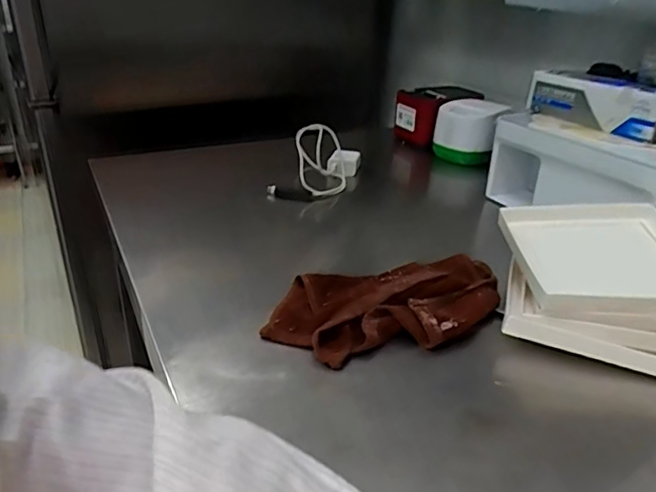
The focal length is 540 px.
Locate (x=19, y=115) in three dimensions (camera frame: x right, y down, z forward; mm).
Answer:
(-1414, -597, 2470)

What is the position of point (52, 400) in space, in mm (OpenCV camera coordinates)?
(-130, 73, 254)

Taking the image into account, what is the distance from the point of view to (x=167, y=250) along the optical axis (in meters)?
1.385

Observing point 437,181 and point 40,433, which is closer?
point 40,433

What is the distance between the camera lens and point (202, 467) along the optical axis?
8.95 inches

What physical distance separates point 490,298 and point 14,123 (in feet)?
8.511

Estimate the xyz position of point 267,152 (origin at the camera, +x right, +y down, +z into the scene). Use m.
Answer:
(-0.131, -0.201, 1.167)

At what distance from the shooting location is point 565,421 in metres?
0.519

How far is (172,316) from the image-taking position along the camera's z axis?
1.518 metres

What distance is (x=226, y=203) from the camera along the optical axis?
127.3 cm

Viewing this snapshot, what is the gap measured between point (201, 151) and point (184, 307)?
563 mm

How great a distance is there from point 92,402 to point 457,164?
3.098ft

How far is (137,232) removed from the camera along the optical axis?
1.312 meters

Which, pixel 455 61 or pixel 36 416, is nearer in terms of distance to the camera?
pixel 36 416

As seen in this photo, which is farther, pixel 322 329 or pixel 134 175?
pixel 134 175

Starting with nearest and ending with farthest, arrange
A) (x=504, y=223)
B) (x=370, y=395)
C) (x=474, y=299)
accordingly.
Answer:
(x=370, y=395) < (x=474, y=299) < (x=504, y=223)

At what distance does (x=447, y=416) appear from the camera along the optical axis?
1.505ft

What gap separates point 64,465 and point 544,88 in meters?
0.818

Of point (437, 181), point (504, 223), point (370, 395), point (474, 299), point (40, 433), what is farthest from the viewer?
point (437, 181)

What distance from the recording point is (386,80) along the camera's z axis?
5.310 ft

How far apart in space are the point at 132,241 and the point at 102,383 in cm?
112.3

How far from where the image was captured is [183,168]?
1.142 metres

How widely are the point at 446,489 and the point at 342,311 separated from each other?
0.650 ft
